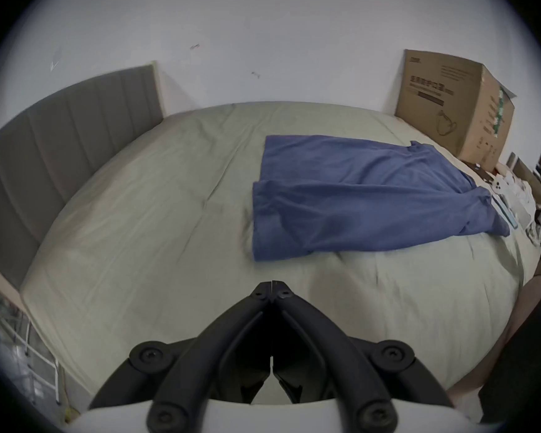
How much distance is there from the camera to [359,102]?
0.86 metres

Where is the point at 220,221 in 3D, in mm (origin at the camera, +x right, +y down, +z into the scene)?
(-70, 7, 242)

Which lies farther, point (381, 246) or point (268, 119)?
point (268, 119)

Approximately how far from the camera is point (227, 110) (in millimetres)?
735

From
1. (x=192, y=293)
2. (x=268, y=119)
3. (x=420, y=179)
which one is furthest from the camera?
(x=268, y=119)

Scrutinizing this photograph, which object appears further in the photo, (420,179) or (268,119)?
(268,119)

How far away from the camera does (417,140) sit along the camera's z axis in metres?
0.53

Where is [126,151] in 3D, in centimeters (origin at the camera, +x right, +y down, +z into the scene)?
(-55.2, -24.2, 49.6)

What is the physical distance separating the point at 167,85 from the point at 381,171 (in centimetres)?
117.3

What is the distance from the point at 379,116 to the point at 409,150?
0.54 meters

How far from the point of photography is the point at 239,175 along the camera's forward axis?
0.32 meters

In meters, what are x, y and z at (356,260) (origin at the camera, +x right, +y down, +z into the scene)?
(0.101, 0.053, 0.191)

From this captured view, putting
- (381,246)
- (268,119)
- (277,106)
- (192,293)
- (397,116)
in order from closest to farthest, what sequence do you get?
(192,293), (381,246), (268,119), (277,106), (397,116)

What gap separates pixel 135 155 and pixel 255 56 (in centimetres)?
79.1

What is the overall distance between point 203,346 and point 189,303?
0.447 ft

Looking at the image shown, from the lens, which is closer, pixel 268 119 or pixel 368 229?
pixel 368 229

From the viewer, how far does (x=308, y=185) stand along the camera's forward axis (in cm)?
26.5

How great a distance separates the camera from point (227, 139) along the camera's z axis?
1.477ft

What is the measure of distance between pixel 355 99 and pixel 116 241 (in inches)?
49.45

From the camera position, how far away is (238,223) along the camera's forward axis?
0.782 ft

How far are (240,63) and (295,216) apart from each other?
3.206 ft

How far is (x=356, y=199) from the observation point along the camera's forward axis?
0.25 m

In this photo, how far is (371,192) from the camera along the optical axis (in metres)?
0.26
